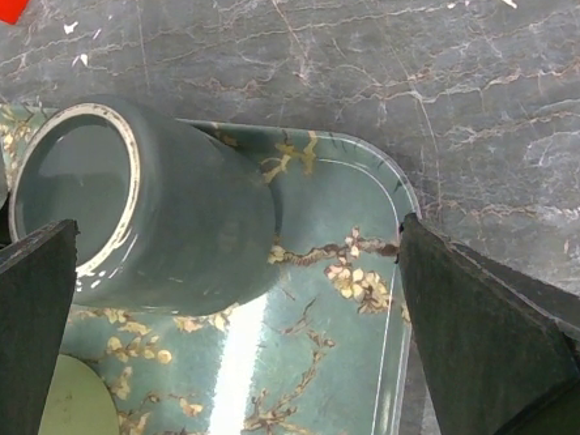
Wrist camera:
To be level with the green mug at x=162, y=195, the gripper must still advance 4.2 centimetres.
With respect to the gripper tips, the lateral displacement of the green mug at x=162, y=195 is 2.8 centimetres to the left.
